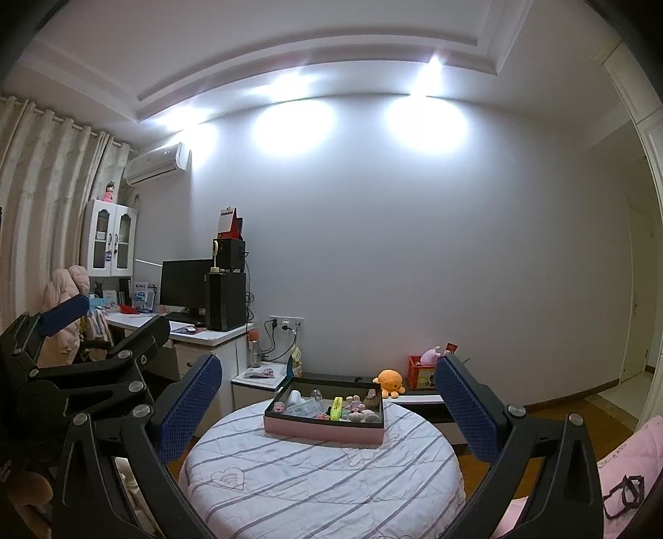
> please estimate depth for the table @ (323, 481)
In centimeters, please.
36.7 centimeters.
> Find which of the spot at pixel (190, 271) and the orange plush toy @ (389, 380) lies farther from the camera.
The spot at pixel (190, 271).
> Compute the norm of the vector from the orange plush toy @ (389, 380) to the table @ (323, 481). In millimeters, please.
1075 millimeters.
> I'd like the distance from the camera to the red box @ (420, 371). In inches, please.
55.6 inches.
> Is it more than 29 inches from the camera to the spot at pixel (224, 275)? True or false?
True.
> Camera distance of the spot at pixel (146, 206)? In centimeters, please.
203.5 centimeters.
